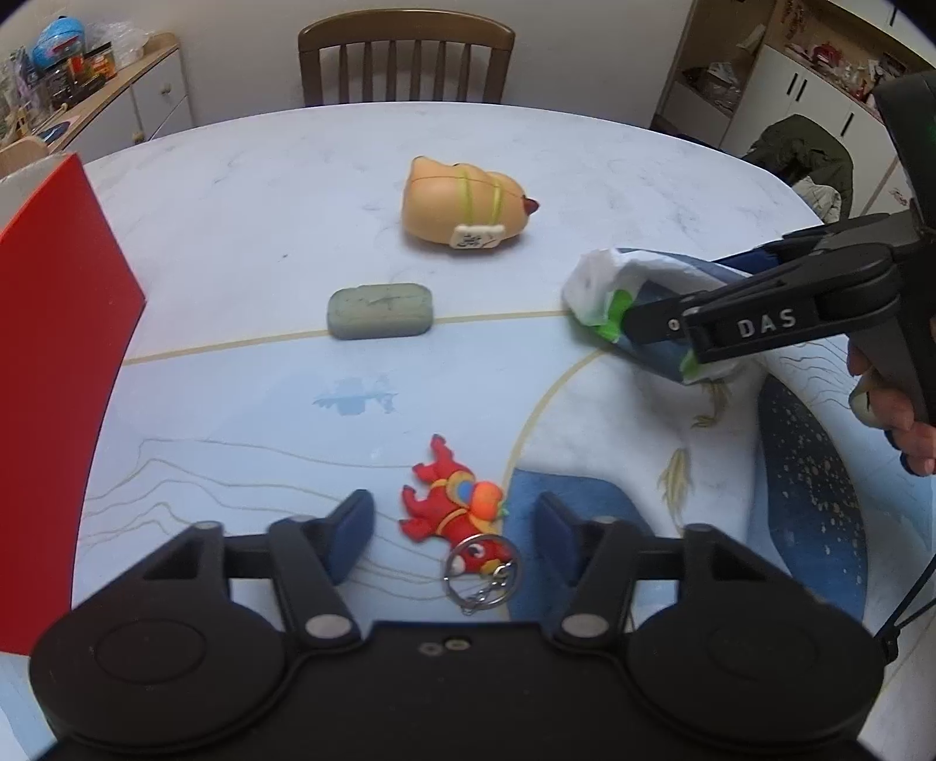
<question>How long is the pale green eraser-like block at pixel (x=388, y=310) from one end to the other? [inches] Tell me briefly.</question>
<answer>1.8 in or so.</answer>
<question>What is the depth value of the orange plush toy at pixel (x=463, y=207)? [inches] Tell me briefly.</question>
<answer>About 7.9 in.</answer>
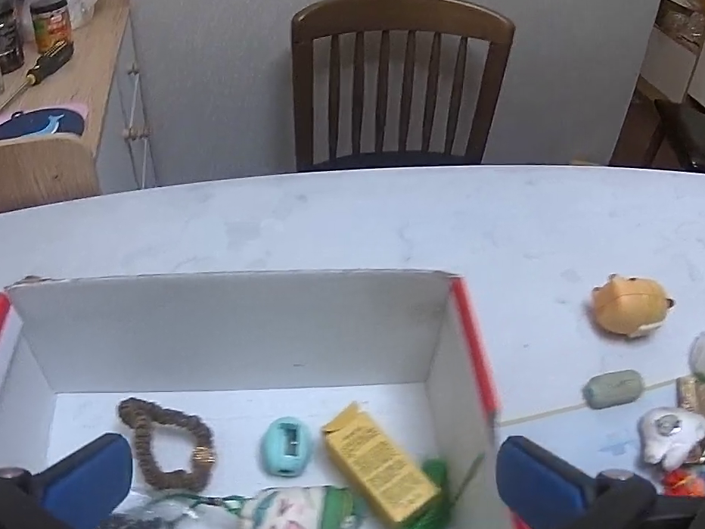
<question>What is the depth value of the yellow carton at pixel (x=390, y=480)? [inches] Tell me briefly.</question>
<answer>About 11.3 in.</answer>
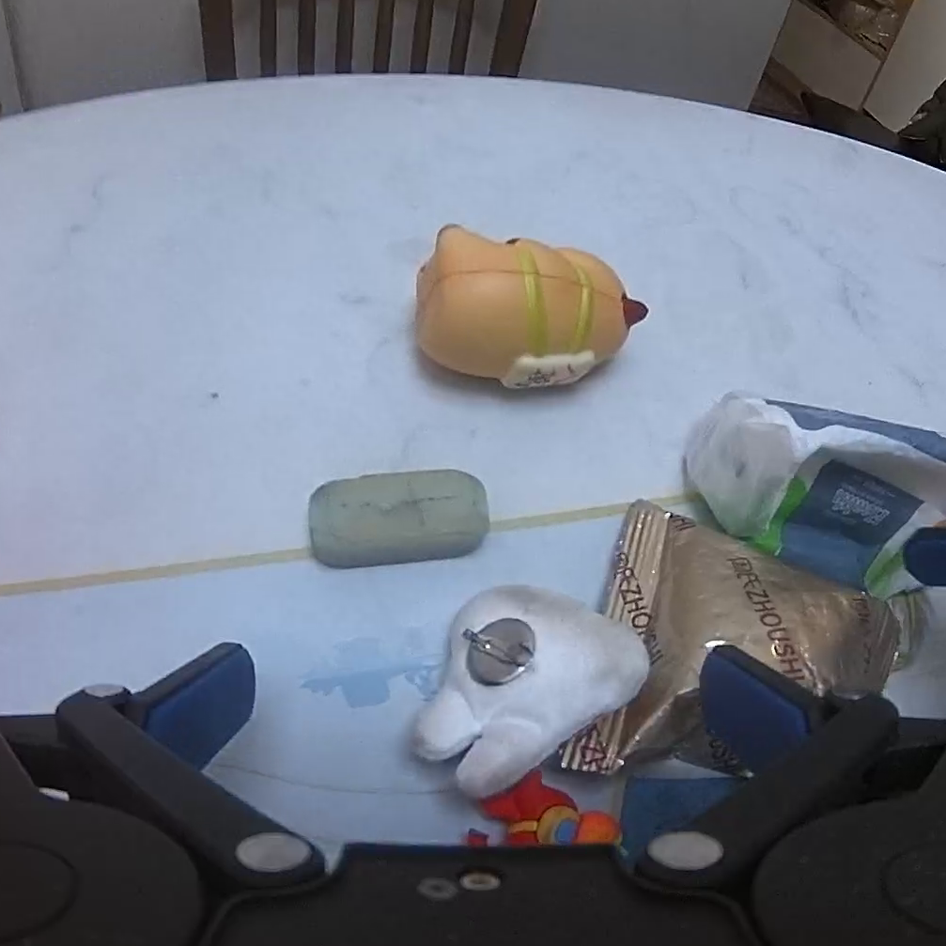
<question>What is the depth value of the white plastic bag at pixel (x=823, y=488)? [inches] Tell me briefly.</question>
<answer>About 7.1 in.</answer>
